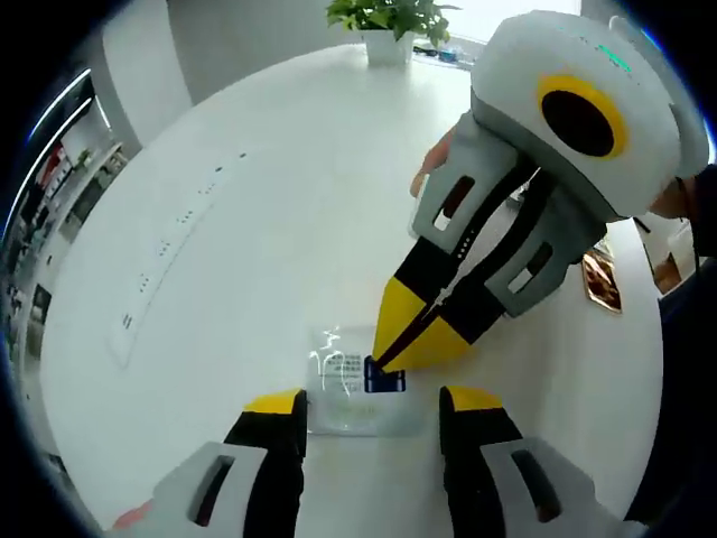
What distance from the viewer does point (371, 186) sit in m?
0.196

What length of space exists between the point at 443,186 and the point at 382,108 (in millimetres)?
296

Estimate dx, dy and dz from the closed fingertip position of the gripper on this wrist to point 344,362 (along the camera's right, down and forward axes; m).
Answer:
(-0.012, -0.004, 0.007)

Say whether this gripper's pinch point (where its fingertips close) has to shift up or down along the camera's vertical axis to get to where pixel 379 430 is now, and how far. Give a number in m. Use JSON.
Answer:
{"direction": "down", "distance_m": 0.031}

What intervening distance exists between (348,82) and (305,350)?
52.6 cm

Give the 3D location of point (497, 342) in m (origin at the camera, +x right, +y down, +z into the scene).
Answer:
(0.082, 0.038, 0.133)

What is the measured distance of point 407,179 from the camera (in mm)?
200

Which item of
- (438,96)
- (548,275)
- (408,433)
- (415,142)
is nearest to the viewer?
(548,275)

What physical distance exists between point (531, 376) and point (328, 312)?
0.141 meters

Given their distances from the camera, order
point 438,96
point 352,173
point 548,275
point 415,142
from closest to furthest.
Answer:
point 548,275 < point 352,173 < point 415,142 < point 438,96

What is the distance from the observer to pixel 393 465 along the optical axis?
10.3 cm

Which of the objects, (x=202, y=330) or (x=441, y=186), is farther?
(x=202, y=330)

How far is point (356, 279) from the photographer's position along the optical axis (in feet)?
0.508

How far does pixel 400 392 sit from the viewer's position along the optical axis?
0.123 m

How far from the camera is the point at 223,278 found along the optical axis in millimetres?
157

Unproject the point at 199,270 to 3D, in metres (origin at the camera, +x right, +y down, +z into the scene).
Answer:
(-0.141, -0.010, 0.161)

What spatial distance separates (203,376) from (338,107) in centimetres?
38.2

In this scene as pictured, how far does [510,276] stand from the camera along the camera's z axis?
8.7 centimetres

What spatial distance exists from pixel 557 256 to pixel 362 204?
0.484ft

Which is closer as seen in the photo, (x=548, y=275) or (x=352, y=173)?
(x=548, y=275)

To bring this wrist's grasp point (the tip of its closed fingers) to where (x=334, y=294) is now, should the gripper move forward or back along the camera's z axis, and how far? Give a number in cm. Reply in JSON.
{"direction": "forward", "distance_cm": 2.6}

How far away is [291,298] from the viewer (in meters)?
0.149

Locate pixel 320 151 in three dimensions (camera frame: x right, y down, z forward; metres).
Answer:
(-0.053, -0.141, 0.226)

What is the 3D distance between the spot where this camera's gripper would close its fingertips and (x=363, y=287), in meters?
0.055

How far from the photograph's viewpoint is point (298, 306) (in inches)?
5.78

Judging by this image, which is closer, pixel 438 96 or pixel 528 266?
pixel 528 266

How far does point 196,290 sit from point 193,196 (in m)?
0.139
